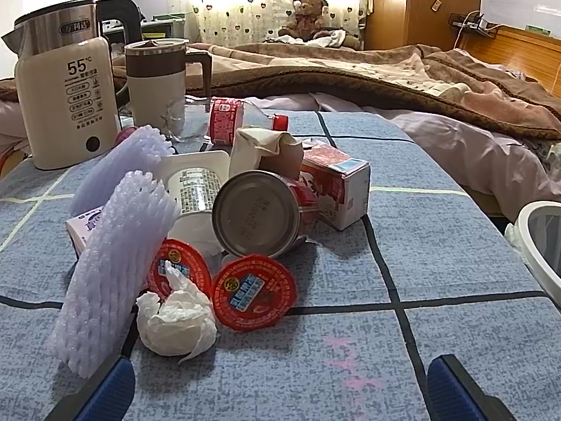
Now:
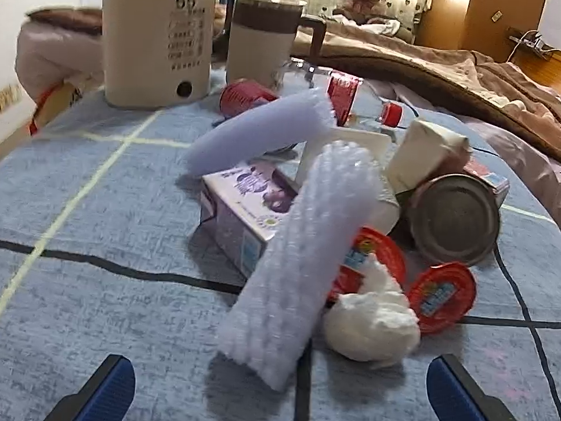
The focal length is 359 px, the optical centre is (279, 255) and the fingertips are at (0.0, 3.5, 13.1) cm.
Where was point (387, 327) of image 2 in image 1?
[164, 322]
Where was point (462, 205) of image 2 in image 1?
[255, 201]
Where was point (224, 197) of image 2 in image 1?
[78, 235]
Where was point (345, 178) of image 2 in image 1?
[126, 202]
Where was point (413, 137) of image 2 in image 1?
[238, 146]
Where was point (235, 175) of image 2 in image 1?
[88, 215]
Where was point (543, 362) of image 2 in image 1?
[410, 344]
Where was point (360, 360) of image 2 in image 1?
[167, 355]
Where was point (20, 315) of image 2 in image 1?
out of view
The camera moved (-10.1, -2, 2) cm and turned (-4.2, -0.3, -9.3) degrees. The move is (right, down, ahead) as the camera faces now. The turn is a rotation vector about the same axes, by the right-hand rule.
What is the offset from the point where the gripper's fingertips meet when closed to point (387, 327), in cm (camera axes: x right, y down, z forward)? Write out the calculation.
Match in image 1: (164, 322)
Lens distortion: small
Without the rotation = (164, 322) rotated by (4.2, 0.3, 9.3) degrees = (160, 276)
Parallax in x = 160 − 387 = -227 px
Pixels from centre = 160 − 279 = -119 px
Depth = (focal length × move right − pixels from centre × move ahead) ÷ parallax = (359 × (-10.1) − (-119) × 2) ÷ (-227) = (-3625.9 − (-238)) ÷ (-227) = -3387.9 ÷ (-227) = 14.9 cm
Right of the camera ≈ 4.7 cm
Down from the camera ≈ 3.2 cm
Offset = (right, down, depth) − fingertips = (4.7, 3.2, 14.9) − (0.0, 3.5, 13.1) = (4.7, -0.3, 1.8) cm
Between the fingers? no
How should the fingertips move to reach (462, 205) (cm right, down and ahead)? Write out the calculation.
Match in image 1: (255, 201)
Lens distortion: too large to triangulate
Depth ≈ 16.9 cm
Right of the camera ≈ 9.6 cm
Down from the camera ≈ -2.6 cm
Offset = (right, down, depth) − fingertips = (9.6, -2.6, 16.9) − (0.0, 3.5, 13.1) = (9.6, -6.1, 3.8) cm
Between the fingers? no
